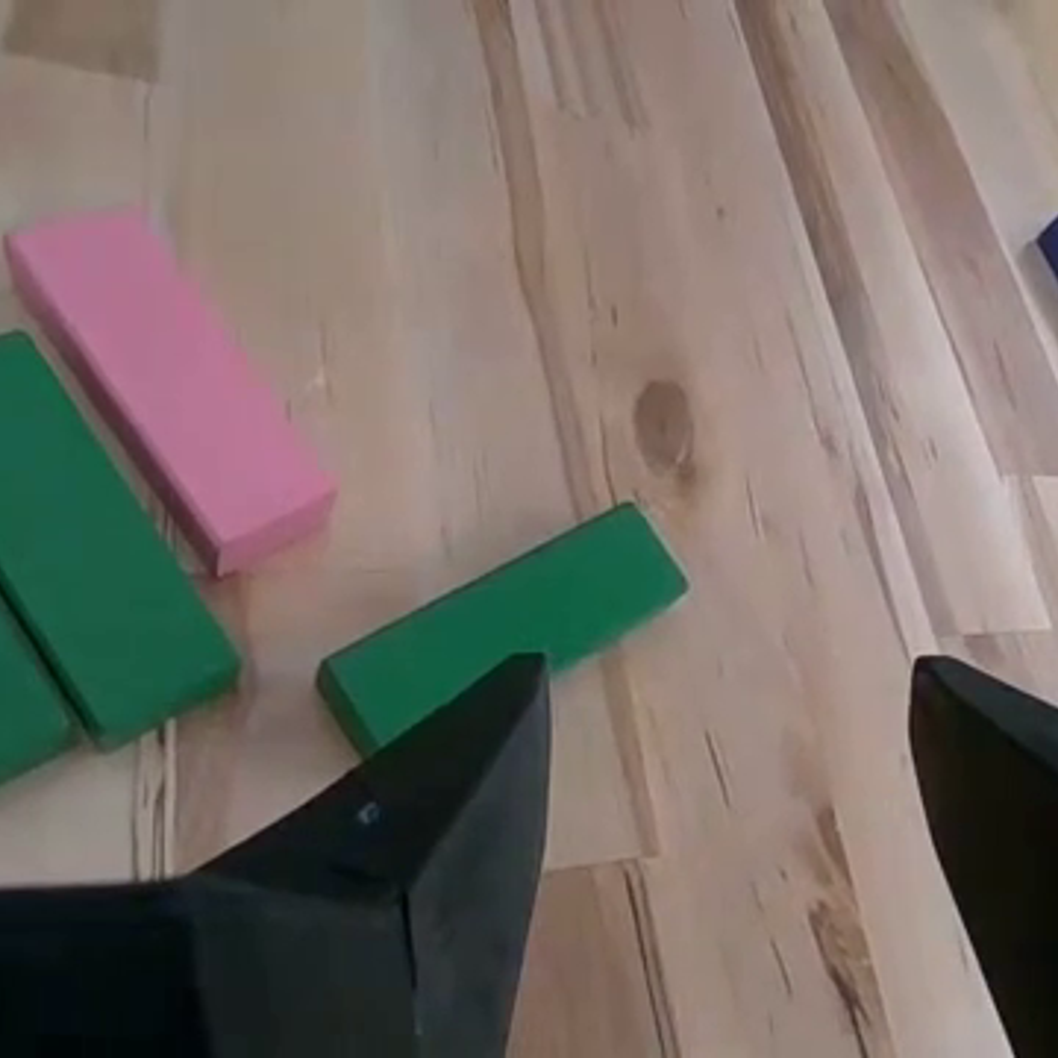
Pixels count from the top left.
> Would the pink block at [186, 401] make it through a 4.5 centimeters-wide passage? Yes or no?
yes
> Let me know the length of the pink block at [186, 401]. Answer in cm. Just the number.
7.7
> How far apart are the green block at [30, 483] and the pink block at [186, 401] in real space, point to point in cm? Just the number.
2.9
